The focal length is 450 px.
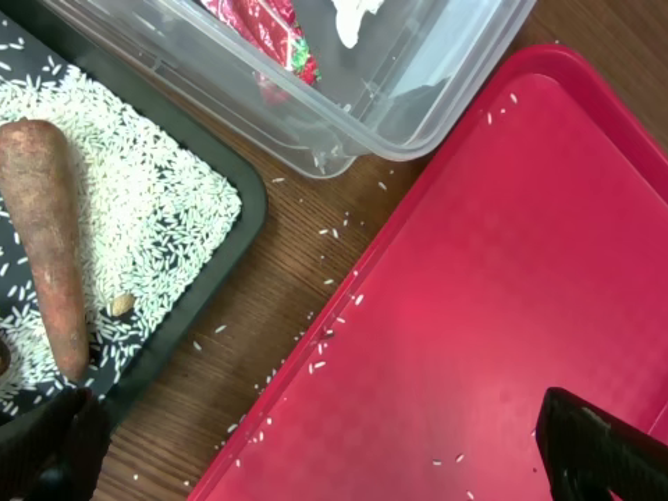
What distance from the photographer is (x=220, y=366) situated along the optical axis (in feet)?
0.846

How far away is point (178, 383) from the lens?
9.90 inches

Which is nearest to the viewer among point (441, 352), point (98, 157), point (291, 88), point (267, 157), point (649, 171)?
point (291, 88)

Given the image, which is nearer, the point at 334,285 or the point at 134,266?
the point at 134,266

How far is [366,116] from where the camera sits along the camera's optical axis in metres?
0.267

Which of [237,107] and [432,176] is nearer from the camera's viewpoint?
[237,107]

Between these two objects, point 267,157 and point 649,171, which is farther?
point 649,171

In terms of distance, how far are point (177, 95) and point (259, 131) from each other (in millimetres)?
47

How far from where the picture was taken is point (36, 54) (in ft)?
0.717

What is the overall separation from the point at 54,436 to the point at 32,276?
0.537 ft

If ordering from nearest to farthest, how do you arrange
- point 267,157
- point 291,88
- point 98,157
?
point 291,88 < point 98,157 < point 267,157

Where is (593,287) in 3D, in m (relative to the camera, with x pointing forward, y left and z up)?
(0.330, -0.188, -0.027)

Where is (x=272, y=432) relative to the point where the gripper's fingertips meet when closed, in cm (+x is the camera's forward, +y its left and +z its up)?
(17.1, 3.4, -7.4)

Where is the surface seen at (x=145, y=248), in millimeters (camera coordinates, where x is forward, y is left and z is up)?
(239, 101, 1)

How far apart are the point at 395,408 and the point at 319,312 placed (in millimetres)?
82

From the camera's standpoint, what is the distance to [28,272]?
0.732 ft

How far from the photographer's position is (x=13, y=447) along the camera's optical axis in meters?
0.067

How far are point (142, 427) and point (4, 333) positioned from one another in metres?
0.086

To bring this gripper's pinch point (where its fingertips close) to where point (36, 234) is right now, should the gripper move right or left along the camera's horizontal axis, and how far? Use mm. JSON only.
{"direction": "left", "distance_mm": 132}

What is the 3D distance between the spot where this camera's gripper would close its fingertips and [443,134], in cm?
11.7

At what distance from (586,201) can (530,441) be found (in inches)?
6.92

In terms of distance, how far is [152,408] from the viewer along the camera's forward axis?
248 mm

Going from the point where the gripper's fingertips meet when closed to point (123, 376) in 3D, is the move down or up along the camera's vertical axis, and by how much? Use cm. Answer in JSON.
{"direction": "down", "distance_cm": 3.4}

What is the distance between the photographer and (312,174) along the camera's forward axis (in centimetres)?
26.4

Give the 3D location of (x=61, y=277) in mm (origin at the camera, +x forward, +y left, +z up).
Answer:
(208, 128, -13)

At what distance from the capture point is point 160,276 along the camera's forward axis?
0.242 metres

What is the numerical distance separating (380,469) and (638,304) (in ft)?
0.755
